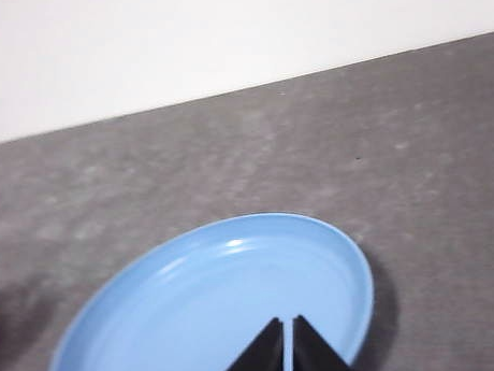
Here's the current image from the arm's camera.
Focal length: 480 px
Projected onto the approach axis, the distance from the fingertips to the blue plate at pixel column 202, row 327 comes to 16.9 cm.
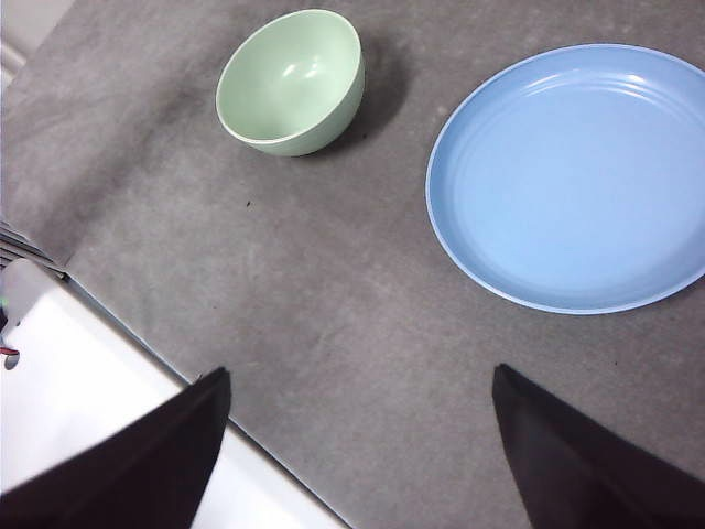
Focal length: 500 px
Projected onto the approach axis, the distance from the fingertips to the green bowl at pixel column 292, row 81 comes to 40.1 cm.
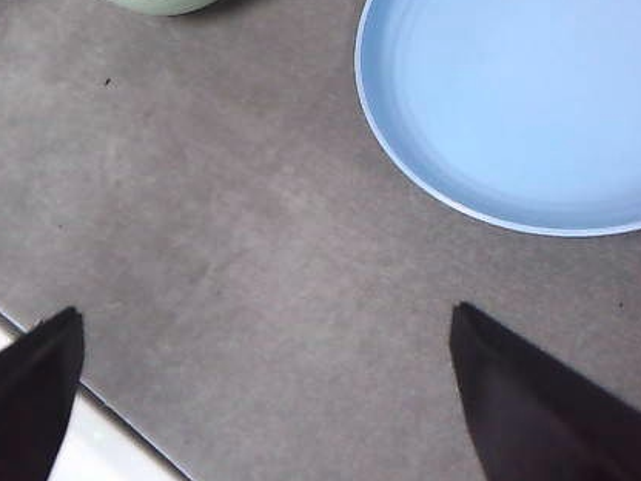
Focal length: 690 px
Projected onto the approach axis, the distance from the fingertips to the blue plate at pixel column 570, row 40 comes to 24.5 cm.
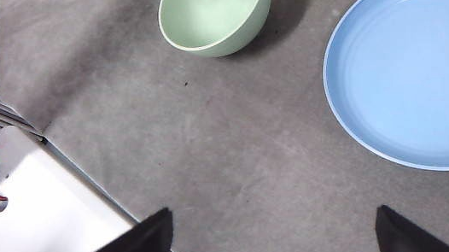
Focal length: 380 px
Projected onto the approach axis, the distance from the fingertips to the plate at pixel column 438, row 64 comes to 24.5 cm.
